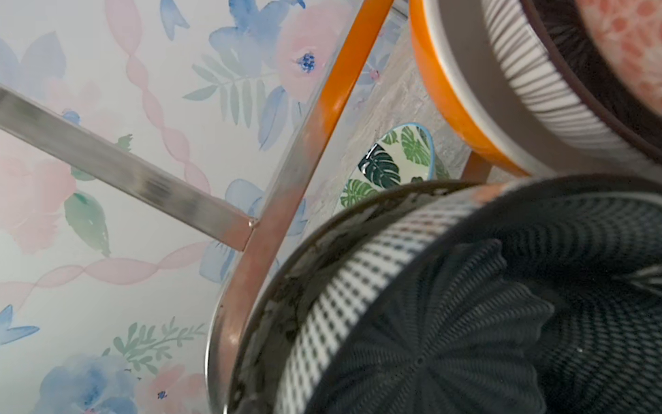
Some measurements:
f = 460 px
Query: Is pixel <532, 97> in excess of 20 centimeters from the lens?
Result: no
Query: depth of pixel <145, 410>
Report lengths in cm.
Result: 66 centimeters or so.
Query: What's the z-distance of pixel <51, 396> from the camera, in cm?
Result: It's 61 centimeters away.
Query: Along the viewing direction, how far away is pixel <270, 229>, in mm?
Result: It's roughly 169 millimeters from the lens.
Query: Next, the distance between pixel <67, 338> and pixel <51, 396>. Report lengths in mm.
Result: About 81 millimeters.
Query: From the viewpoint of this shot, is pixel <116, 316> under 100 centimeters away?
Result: yes
